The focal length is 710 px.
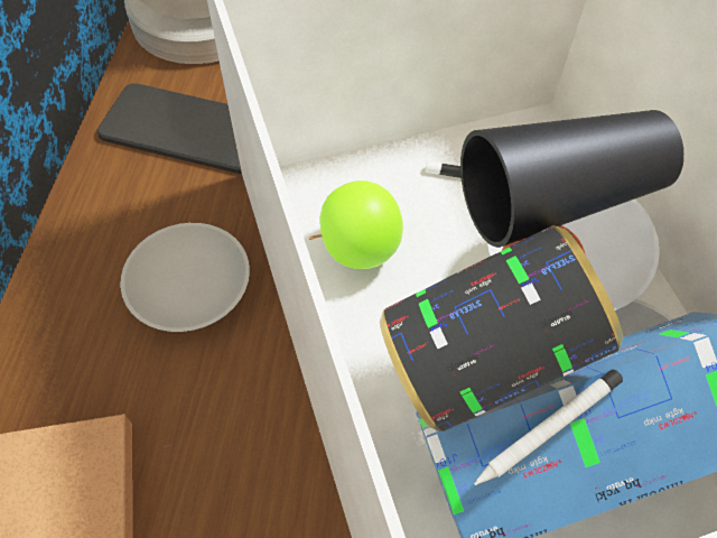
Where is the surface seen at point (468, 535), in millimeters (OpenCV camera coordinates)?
(61, 146, 390)

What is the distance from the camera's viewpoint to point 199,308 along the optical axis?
21.41 inches

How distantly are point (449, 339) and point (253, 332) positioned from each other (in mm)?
223

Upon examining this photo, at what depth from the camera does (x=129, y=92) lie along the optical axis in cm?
65.9

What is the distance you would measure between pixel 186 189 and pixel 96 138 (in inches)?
4.15

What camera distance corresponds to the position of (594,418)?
39.1 cm

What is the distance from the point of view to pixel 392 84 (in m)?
0.579

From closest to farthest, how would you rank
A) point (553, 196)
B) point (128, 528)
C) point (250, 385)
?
point (553, 196) < point (128, 528) < point (250, 385)

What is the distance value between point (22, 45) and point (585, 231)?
2.894 ft

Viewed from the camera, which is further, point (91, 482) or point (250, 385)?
point (250, 385)

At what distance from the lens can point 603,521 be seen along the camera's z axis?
0.464 metres

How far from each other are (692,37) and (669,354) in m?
0.216

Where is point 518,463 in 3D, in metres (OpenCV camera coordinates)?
(0.088, 0.107, 0.390)

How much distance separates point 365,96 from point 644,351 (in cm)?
30.1

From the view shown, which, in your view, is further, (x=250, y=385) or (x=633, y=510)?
(x=250, y=385)

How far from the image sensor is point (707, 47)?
0.454m

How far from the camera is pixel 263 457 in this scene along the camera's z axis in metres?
0.487

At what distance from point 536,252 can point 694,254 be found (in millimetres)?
225

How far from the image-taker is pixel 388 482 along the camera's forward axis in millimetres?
476

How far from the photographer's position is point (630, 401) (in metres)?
0.391

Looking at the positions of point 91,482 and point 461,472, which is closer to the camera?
point 461,472

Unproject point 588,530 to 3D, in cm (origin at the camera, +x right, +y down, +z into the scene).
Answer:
(14.9, 17.0, 46.1)

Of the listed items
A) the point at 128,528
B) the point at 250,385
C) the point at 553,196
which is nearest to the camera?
the point at 553,196
